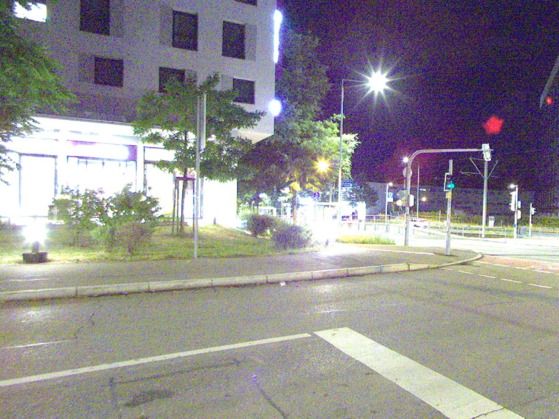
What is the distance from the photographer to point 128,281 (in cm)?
692

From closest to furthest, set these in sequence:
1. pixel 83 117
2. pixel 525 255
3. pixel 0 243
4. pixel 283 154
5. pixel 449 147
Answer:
pixel 0 243 < pixel 525 255 < pixel 83 117 < pixel 449 147 < pixel 283 154

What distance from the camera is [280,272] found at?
8.25 m

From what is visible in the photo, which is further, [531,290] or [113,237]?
[113,237]

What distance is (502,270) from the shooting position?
9.85 metres

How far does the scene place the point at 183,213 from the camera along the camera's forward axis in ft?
56.7

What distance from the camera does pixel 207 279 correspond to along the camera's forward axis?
24.7 feet

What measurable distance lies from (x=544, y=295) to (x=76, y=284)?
26.4ft

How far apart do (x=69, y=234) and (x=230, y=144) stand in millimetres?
6061

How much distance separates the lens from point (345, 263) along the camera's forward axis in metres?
9.52

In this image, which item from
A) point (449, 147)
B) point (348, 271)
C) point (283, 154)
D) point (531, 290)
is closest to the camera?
point (531, 290)

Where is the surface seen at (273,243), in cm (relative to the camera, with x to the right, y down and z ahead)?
(-16, 99, 1229)

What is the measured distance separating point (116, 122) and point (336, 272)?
1251 cm

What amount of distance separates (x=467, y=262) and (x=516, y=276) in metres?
2.62

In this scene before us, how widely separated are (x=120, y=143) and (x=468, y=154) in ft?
98.1

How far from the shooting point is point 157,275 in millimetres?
7517

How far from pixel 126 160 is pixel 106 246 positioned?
1100 cm

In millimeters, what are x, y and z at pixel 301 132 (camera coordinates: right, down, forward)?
(1851, -6103, 33086)

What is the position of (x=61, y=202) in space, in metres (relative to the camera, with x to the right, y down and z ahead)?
(-5.73, -0.17, 11.28)

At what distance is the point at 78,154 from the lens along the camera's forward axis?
19741 millimetres

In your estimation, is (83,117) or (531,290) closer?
(531,290)

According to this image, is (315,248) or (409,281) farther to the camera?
(315,248)

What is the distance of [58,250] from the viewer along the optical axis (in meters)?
9.82
